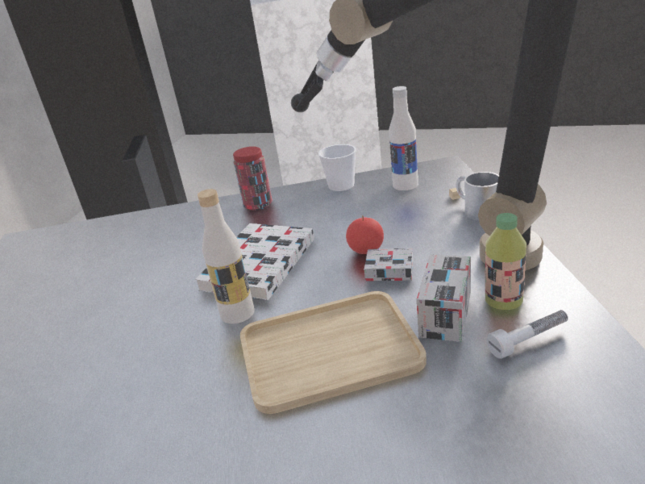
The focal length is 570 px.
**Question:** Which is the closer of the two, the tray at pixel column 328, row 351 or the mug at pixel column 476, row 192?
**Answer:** the tray

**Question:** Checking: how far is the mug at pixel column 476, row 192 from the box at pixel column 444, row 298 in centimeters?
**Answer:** 37.4 cm

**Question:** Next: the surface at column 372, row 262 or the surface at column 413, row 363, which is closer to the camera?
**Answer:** the surface at column 413, row 363

